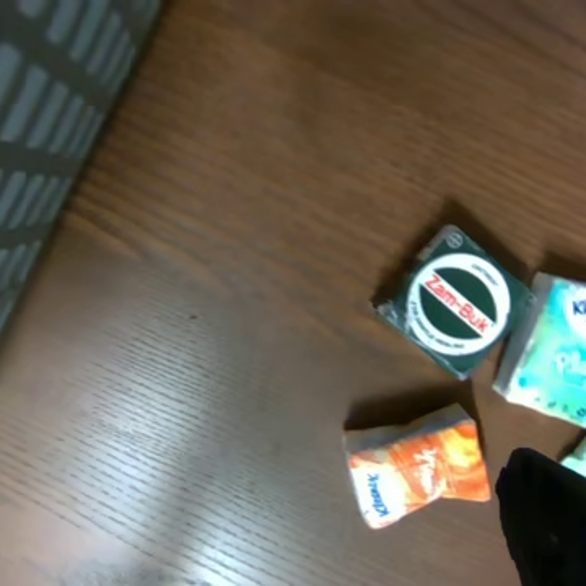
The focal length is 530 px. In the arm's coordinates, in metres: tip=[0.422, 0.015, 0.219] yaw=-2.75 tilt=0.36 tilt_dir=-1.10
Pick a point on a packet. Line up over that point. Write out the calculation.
Packet: at (417, 461)
Going straight down, the gripper lands at: (246, 314)
Offset right in the image ≈ 0.096 m
Offset up in the image ≈ -0.074 m
Image right, in the arm's axes = (cos(yaw), sin(yaw)) = (cos(-2.75), sin(-2.75)) = (-0.924, -0.382)
Image up, in the arm's axes = (-sin(yaw), cos(yaw)) = (0.382, -0.924)
Move = offset right * image right + offset up * image up = 0.096 * (-0.924, -0.382) + (-0.074) * (0.382, -0.924) = (-0.117, 0.032) m
Goal = tip + move = (0.422, 0.015) + (-0.117, 0.032) = (0.305, 0.047) m
Length of the move = sqrt((-0.117)^2 + 0.032^2) = 0.121 m
Lined up before the move (within 0.02 m)? 0.121 >= 0.02, so no
